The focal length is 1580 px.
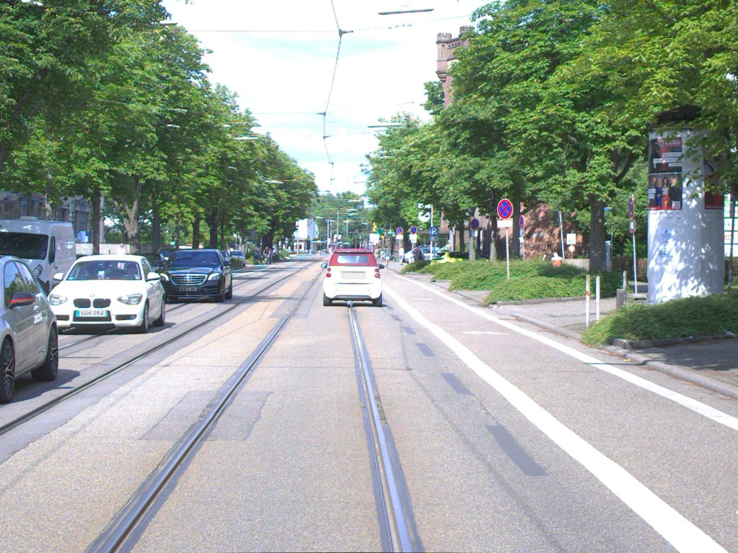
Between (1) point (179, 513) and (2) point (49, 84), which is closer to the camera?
(1) point (179, 513)

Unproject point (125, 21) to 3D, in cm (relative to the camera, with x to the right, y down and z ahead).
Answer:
(-633, -656, 4089)

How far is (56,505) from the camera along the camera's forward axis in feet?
30.3

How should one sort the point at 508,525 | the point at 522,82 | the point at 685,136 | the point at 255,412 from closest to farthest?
1. the point at 508,525
2. the point at 255,412
3. the point at 685,136
4. the point at 522,82

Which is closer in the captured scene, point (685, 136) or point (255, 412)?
point (255, 412)

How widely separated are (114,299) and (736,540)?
20.6m

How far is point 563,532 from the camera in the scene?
8.56 meters

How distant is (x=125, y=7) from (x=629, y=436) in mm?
29407

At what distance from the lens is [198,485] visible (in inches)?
393

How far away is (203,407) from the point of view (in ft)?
48.6

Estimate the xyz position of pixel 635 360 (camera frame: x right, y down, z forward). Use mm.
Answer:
(3854, 1205, 22907)

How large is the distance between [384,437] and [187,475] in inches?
106

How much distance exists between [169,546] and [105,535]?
454 mm

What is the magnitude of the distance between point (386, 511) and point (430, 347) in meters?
15.1

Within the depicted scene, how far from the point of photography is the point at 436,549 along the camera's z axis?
7967mm

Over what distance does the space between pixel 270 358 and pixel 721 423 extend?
8.50 metres

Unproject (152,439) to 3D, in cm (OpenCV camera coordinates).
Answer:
(-169, 126, 1232)

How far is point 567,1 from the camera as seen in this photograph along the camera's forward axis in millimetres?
46767

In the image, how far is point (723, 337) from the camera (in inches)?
1038

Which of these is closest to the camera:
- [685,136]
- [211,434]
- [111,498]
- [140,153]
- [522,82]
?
[111,498]

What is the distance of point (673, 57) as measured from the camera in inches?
1086

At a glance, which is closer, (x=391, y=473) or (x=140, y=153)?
(x=391, y=473)

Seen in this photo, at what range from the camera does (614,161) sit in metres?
44.3
